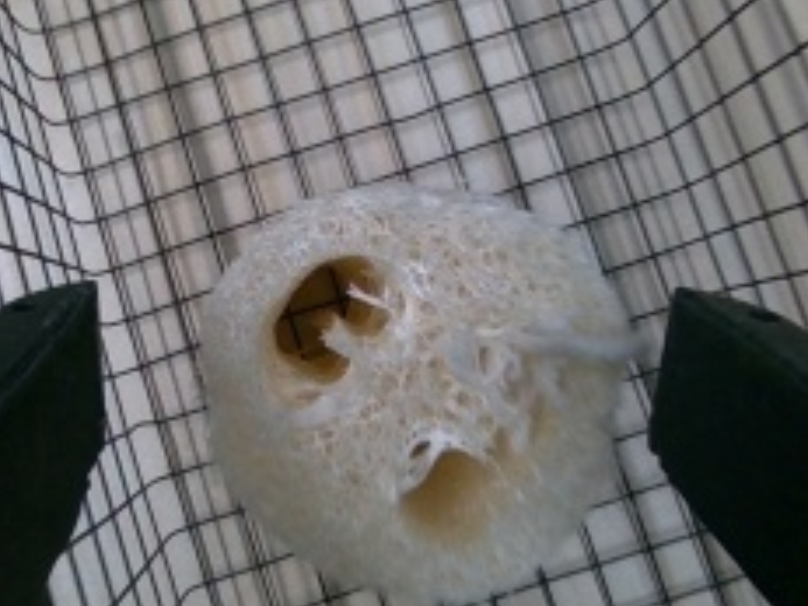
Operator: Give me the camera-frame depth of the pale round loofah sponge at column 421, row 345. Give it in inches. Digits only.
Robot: 4.2
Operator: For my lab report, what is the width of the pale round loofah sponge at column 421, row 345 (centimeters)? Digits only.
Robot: 5.8
